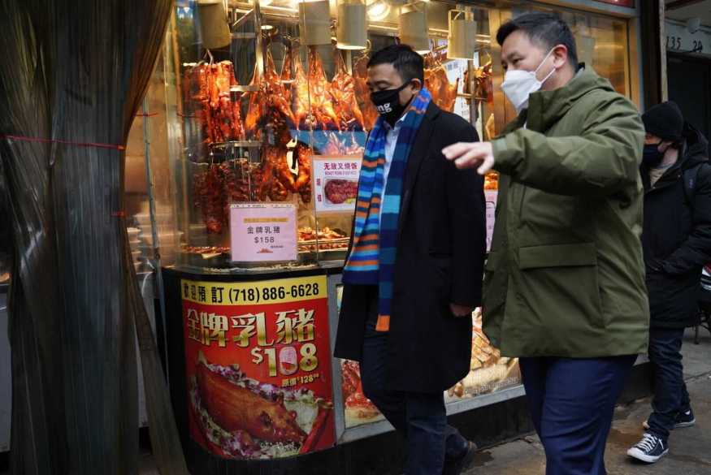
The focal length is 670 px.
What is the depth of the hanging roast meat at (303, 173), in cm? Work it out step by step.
Edge pixels: (304, 144), (304, 203)
Actual size ≈ 35.5 cm
Size in pixels = 203 − 144 = 59 px
Depth = focal length × actual size ÷ size in pixels = 670 × 35.5 ÷ 59 = 403.1 cm
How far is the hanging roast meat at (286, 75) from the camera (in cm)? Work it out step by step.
Edge pixels: (290, 44), (286, 102)
Actual size ≈ 36.0 cm
Size in pixels = √((290 − 286)² + (102 − 44)²) = 58 px
Depth = focal length × actual size ÷ size in pixels = 670 × 36.0 ÷ 58 = 415.9 cm
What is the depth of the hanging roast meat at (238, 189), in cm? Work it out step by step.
Edge pixels: (226, 162), (226, 213)
Actual size ≈ 29.0 cm
Size in pixels = 213 − 162 = 51 px
Depth = focal length × actual size ÷ size in pixels = 670 × 29.0 ÷ 51 = 381.0 cm
